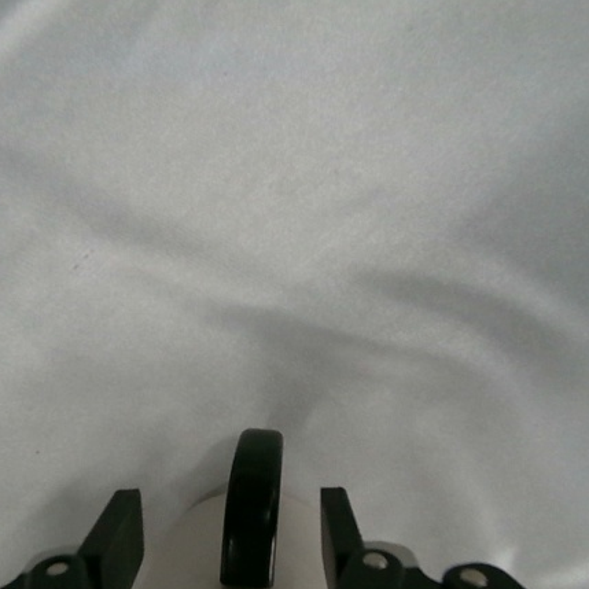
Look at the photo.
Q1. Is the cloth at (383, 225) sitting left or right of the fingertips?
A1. To line up with the cloth at (383, 225), the gripper must shift right.

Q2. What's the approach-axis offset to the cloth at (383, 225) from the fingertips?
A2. The fingertips would draw level with the cloth at (383, 225) after a forward move of 2.1 in.

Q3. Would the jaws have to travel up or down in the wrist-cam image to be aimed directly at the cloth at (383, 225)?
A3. In the wrist camera frame, the gripper points at the cloth at (383, 225) by going up.

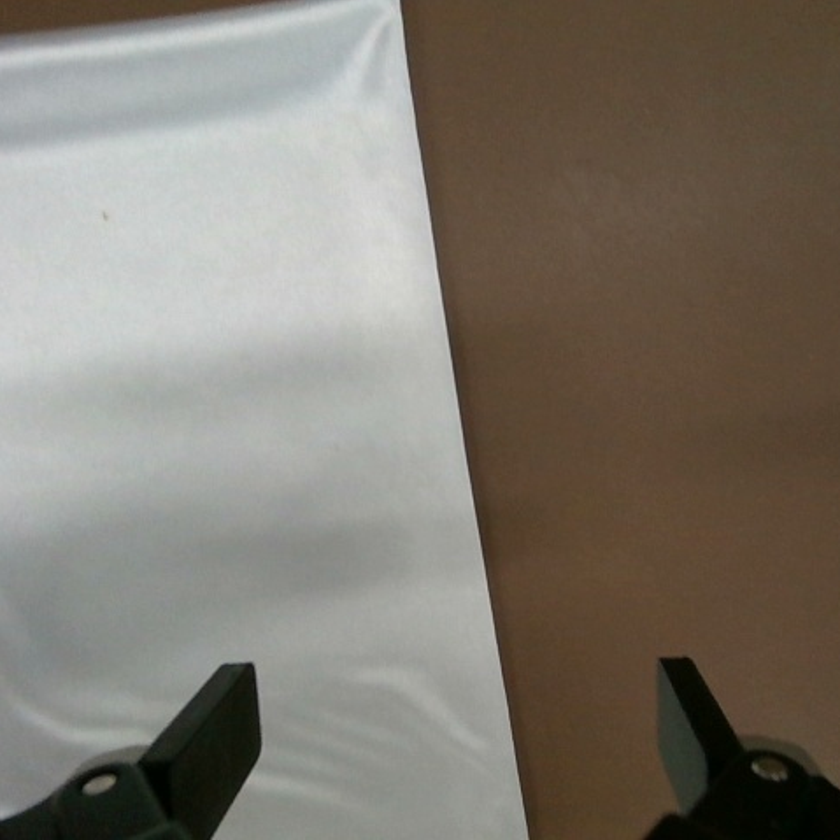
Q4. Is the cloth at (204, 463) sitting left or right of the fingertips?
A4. To line up with the cloth at (204, 463), the gripper must shift left.

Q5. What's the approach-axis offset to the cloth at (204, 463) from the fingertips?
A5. The fingertips would draw level with the cloth at (204, 463) after a forward move of 7.0 in.

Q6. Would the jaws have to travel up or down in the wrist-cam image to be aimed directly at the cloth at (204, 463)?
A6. In the wrist camera frame, the gripper points at the cloth at (204, 463) by going up.

